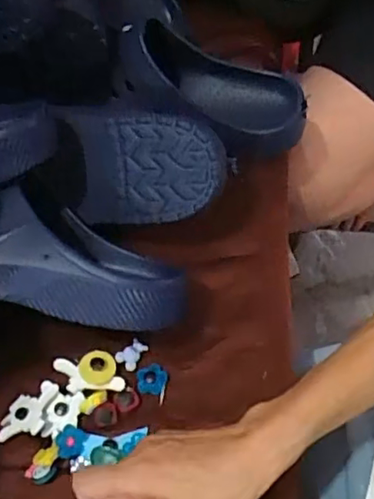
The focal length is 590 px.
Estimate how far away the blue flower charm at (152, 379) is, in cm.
48.1
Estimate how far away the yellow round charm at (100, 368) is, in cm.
48.4
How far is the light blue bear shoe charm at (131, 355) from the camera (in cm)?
49.4
